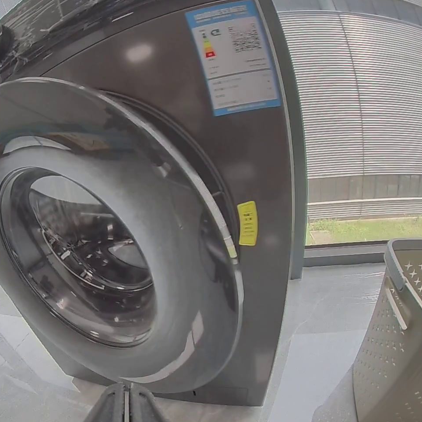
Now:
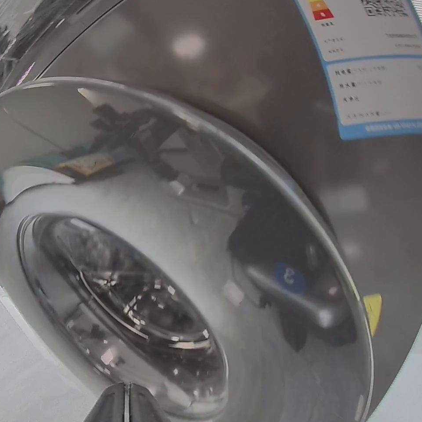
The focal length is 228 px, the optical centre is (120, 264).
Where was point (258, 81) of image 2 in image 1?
[173, 89]
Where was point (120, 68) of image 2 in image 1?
[100, 77]
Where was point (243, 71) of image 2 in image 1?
[166, 84]
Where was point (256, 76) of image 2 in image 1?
[172, 87]
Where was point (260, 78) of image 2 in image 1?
[174, 88]
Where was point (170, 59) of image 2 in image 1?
[129, 76]
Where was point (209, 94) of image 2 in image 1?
[148, 95]
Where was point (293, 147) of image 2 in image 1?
[190, 122]
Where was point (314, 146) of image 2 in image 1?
[201, 121]
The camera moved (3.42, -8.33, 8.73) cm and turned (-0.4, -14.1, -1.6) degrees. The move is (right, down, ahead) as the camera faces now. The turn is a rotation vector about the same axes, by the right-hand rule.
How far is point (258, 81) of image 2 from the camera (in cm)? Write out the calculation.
Same point in image 1: (173, 89)
Lens distortion: too large to triangulate
Depth: about 8.2 cm
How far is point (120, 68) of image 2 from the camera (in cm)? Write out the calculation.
Same point in image 1: (100, 77)
Lens distortion: too large to triangulate
Depth: about 11.4 cm
